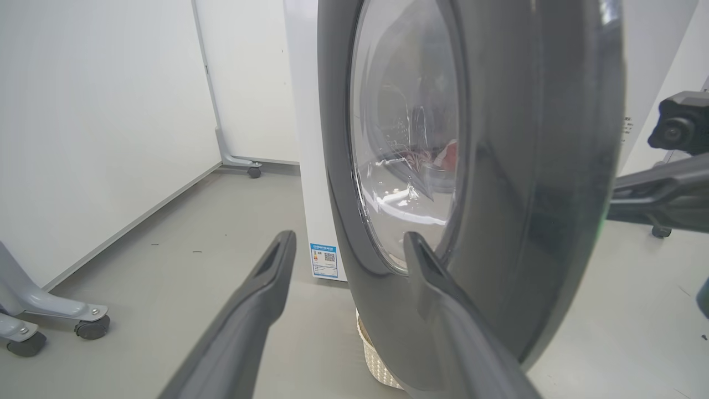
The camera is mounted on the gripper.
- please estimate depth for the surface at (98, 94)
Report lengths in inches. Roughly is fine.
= 25
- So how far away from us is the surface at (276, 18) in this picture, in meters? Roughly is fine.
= 0.82
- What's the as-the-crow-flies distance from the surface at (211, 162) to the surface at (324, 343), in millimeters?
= 887
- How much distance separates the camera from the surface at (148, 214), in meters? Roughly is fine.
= 0.83
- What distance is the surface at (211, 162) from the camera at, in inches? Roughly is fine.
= 43
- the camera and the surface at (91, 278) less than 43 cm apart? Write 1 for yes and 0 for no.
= 0
